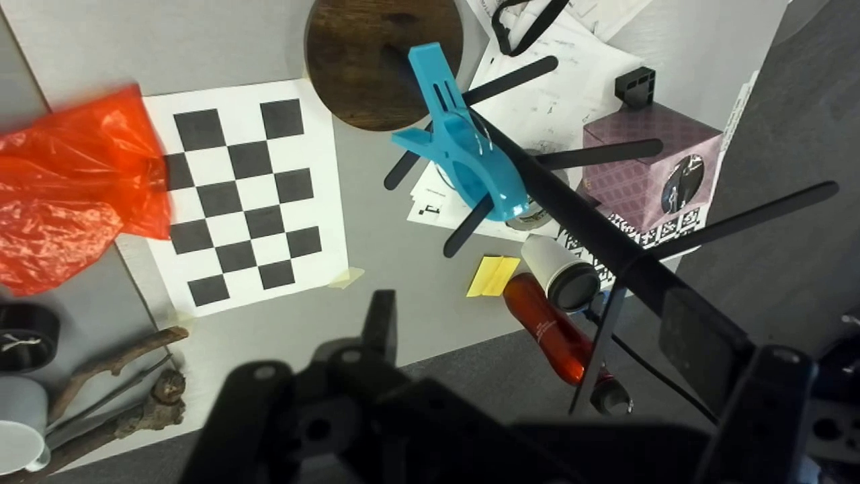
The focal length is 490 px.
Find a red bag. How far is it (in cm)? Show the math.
Pixel: (74, 175)
Edge pixels: (43, 117), (97, 257)
Apparent size = √((97 - 43)² + (257 - 117)²) = 150 px
Physical size ≈ 13.9 cm
Depth = focal length · physical size / apparent size = 490 · 13.9 / 150 = 45.4 cm
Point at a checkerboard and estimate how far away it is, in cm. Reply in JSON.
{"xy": [246, 195], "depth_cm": 54.5}
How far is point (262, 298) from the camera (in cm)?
63.0
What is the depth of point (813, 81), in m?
1.99
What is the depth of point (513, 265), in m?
0.78
